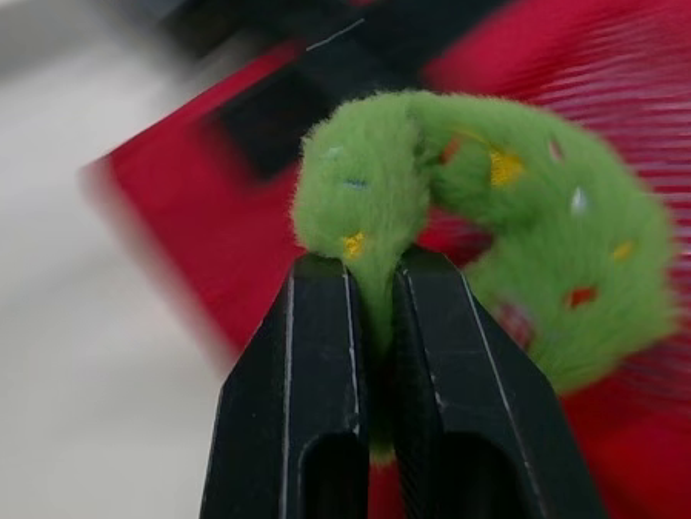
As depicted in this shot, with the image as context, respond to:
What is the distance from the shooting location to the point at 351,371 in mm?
65

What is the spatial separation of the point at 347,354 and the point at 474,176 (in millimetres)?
44

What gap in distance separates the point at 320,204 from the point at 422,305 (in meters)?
0.025

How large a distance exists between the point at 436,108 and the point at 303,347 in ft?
0.165

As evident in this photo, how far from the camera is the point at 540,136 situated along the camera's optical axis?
0.324ft

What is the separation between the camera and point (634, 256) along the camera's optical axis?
100 millimetres

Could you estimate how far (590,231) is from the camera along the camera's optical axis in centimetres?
9.8

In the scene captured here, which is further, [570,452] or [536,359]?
[536,359]

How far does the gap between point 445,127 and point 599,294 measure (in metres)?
0.036

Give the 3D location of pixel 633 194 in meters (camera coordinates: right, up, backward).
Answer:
(0.047, 0.011, -0.102)

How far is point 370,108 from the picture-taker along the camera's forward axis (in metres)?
0.097

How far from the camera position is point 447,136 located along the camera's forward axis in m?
0.097

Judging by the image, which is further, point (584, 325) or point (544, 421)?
point (584, 325)

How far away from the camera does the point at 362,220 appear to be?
0.282ft

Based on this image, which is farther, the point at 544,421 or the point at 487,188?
the point at 487,188

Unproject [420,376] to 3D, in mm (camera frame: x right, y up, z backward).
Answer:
(8, -12, -66)

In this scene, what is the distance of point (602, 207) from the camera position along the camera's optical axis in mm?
98

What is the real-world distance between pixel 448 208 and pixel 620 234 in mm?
27

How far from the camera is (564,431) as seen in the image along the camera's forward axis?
63 mm

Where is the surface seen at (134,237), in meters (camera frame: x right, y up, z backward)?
(-0.057, 0.006, -0.159)
